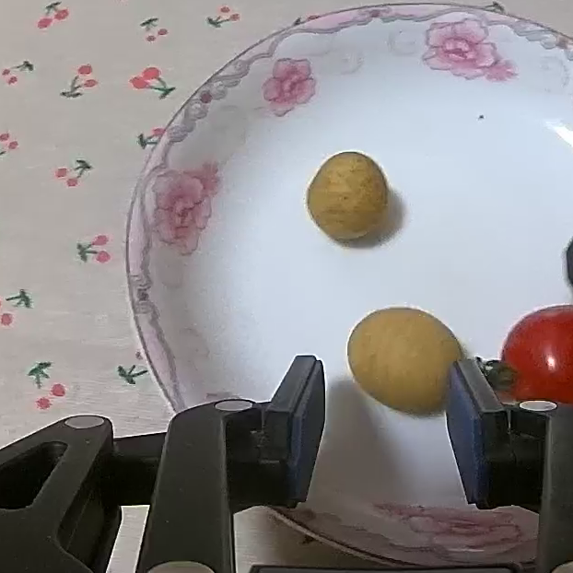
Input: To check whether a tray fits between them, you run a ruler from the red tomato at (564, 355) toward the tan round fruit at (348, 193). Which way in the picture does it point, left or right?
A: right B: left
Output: B
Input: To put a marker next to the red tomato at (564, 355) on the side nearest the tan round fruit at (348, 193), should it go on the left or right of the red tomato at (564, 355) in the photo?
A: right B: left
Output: B
